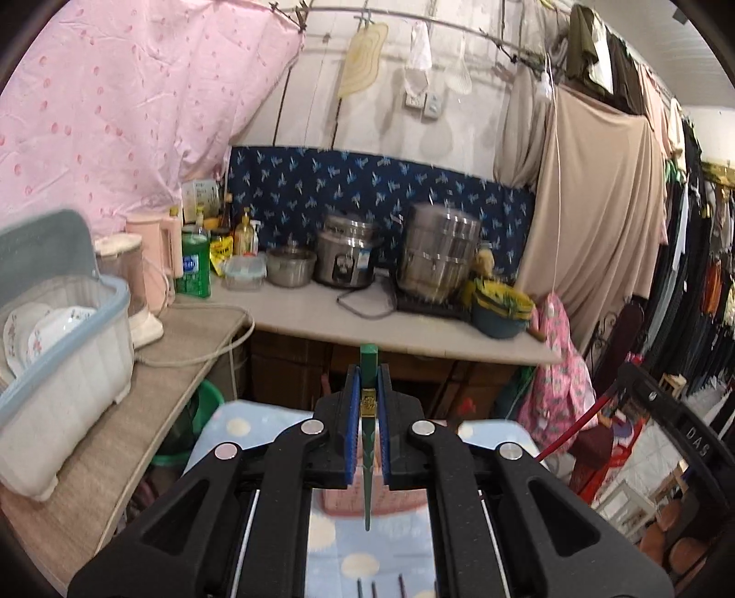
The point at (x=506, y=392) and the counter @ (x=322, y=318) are 83.3 cm apart.
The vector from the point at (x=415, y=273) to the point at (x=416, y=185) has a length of 45.4 cm.
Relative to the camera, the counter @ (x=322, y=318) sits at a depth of 83.2 cm.
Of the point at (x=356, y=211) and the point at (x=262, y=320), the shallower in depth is the point at (x=262, y=320).
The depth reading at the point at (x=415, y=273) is 96.0 cm.
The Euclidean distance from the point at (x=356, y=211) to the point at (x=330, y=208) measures 11.5 cm.
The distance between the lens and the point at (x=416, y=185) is 115.2 cm.
